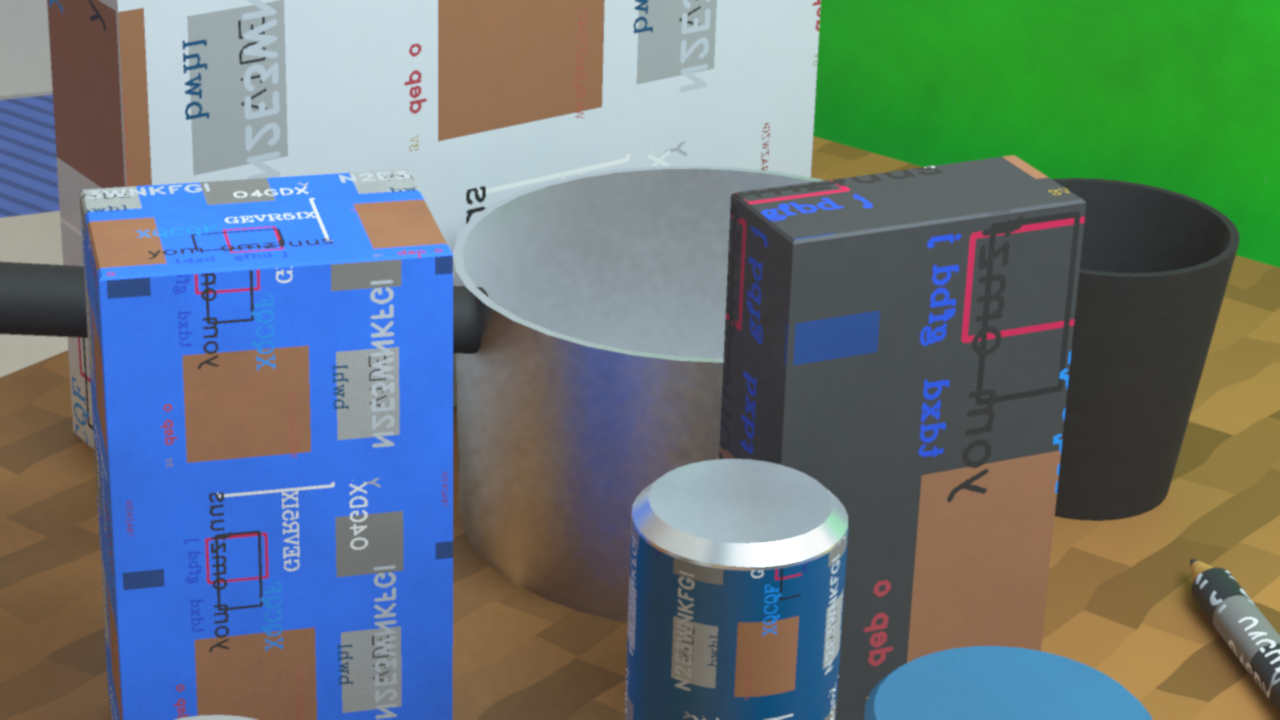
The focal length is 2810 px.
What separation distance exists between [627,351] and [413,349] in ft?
0.405

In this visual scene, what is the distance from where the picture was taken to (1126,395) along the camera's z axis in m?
0.945

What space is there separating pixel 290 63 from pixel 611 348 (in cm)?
16.7

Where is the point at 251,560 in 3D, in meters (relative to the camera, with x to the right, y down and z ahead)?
(-0.105, 0.054, 0.763)

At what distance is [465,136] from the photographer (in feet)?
3.273

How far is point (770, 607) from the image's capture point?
66.9 cm

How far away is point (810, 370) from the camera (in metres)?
0.729

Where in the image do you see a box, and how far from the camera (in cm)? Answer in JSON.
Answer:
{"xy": [273, 447], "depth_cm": 75.1}

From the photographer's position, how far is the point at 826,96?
1.375m

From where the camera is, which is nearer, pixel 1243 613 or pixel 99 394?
pixel 99 394

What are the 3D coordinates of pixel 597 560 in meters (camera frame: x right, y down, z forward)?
(-0.013, 0.064, 0.893)

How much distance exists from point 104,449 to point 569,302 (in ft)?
0.924

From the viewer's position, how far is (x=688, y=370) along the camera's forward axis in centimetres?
85.5

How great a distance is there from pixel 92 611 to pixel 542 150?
0.244 m

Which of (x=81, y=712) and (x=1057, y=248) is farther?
(x=81, y=712)

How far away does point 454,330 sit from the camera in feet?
2.927

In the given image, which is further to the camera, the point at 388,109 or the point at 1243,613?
the point at 388,109

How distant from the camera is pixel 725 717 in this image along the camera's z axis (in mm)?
681
